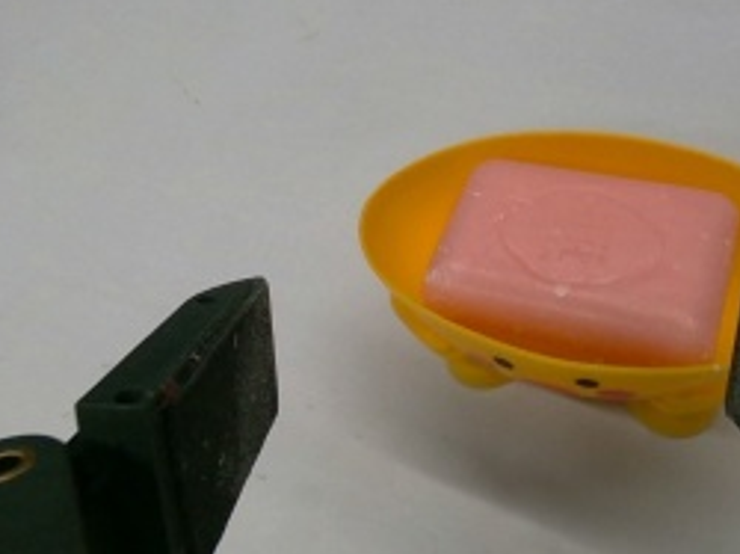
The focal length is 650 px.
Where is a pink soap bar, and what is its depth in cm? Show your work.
Pixel: (581, 259)
Opposite edges: (439, 243), (723, 287)
Span in the image = sqrt((723 - 439)^2 + (287 - 243)^2) = 287 px
Physical span ≈ 7.5 cm
Depth = focal length * physical span / span in the image = 650 * 7.5 / 287 = 17.0 cm
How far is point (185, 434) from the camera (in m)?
0.071
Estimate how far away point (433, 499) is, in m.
0.194
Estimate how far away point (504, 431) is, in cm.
20.2
